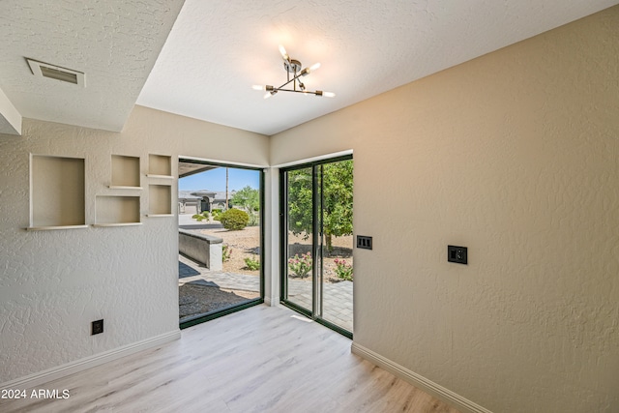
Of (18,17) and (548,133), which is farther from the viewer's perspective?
(548,133)

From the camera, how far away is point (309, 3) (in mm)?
1206

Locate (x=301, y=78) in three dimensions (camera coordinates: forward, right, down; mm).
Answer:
(1953, -66, -1019)

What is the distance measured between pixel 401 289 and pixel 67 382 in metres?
2.83

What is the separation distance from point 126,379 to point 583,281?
3.21 m

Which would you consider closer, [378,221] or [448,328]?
[448,328]

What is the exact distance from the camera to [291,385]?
6.39 ft

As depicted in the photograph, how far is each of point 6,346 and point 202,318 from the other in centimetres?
151

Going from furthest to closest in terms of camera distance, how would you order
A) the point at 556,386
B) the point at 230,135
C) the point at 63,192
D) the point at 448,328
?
1. the point at 230,135
2. the point at 63,192
3. the point at 448,328
4. the point at 556,386

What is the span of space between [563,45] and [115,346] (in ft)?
13.1

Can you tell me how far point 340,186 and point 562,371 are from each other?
6.85 feet

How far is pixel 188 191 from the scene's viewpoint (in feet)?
9.27

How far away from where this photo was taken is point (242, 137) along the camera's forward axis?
10.4ft

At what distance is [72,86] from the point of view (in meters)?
1.47

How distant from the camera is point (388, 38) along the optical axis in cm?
145

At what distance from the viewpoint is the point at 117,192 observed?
228 centimetres

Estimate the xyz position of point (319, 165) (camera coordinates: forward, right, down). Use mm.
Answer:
(2990, 124, -496)

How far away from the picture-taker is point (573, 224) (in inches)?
52.7

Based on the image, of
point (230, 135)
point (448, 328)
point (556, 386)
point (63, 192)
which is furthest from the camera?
point (230, 135)

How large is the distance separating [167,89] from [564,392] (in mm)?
3383

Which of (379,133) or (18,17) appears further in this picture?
(379,133)

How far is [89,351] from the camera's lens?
214 centimetres

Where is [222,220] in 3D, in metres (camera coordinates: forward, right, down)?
(3.21, -1.14, 0.18)
